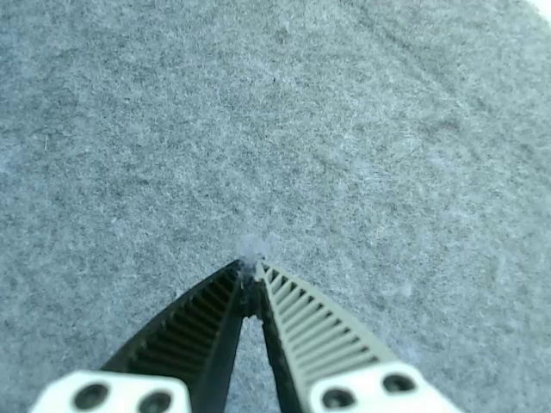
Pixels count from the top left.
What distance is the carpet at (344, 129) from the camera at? Around 180 mm.
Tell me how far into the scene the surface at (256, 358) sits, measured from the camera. Around 161 mm.
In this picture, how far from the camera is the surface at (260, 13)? Around 191 mm.
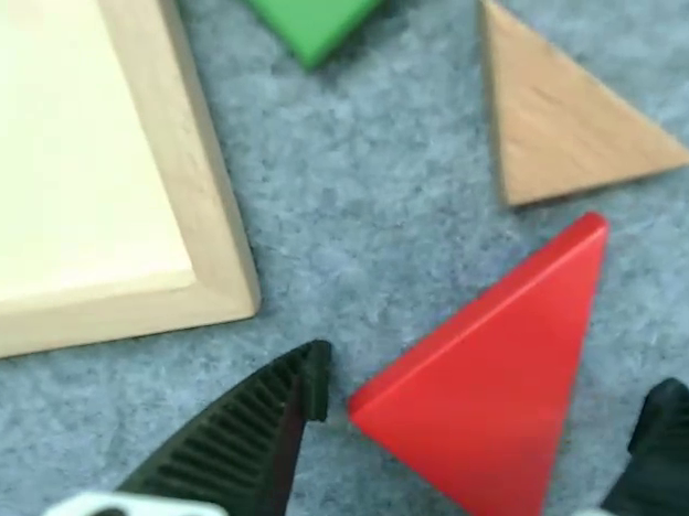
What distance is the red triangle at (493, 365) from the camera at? Around 106 mm.
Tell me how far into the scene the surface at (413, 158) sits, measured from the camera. Around 97 mm.
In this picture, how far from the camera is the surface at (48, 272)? Around 105 mm.
